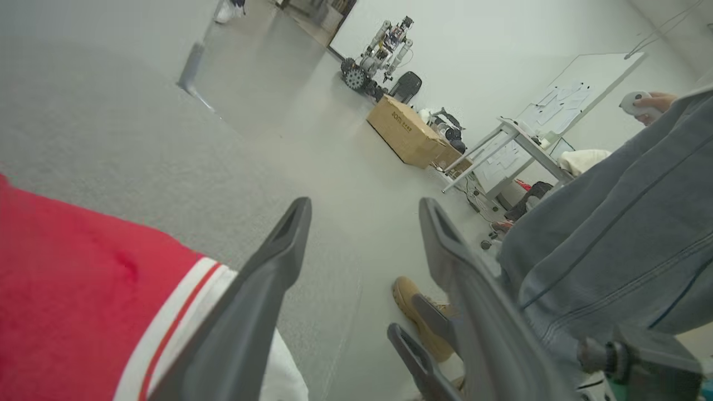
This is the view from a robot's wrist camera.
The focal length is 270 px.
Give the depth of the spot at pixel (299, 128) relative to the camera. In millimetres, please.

Somewhere near 1605 millimetres.

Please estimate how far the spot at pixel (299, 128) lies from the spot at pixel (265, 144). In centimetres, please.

Best guess: 38.2 centimetres.

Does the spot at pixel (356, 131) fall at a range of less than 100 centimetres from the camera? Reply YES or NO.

NO.

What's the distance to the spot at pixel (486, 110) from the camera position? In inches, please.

137.6 inches, roughly.

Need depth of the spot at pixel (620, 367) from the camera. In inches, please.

4.7 inches.

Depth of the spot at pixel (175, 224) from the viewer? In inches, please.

The spot at pixel (175, 224) sits about 9.3 inches away.

